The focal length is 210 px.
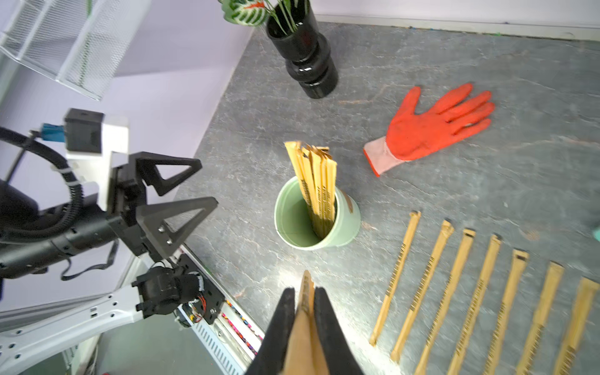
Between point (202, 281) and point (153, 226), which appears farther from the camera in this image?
point (202, 281)

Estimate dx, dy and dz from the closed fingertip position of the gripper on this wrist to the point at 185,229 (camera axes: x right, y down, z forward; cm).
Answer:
(-13.5, 0.1, 14.8)

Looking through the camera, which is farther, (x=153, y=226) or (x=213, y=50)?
(x=213, y=50)

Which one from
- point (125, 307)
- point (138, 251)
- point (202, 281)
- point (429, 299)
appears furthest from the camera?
point (202, 281)

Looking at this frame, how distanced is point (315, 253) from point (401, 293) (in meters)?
0.169

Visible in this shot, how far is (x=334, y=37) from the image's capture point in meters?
0.546

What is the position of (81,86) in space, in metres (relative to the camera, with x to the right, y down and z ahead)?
(-0.384, -0.156, 0.365)

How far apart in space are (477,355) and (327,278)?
0.802 feet

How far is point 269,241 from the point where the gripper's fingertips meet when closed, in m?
0.419

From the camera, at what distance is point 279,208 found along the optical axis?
338 millimetres

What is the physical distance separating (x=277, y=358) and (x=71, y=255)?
29.4 centimetres

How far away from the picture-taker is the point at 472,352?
314mm

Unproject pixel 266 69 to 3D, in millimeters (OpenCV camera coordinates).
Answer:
(-104, -315, 629)

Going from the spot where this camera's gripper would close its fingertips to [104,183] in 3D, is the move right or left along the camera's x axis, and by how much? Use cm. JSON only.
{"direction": "left", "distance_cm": 19.2}

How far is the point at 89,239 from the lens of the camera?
0.727 feet

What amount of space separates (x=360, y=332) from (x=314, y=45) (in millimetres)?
504

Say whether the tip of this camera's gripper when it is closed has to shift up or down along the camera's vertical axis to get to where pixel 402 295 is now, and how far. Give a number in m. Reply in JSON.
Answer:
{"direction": "down", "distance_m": 0.133}

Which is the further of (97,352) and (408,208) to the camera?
(97,352)

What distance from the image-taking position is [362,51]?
501 millimetres

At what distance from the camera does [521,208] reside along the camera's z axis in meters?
0.324

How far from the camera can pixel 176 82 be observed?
0.597 metres

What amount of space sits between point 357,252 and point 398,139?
0.728 ft

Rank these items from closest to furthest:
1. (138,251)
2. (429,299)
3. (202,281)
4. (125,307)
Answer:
(138,251)
(429,299)
(125,307)
(202,281)

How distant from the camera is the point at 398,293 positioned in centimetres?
36.9

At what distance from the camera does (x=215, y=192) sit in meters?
0.609

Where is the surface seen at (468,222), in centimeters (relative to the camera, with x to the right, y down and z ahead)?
(27.7, 6.2, 34.9)

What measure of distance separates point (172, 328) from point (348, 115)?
693 mm
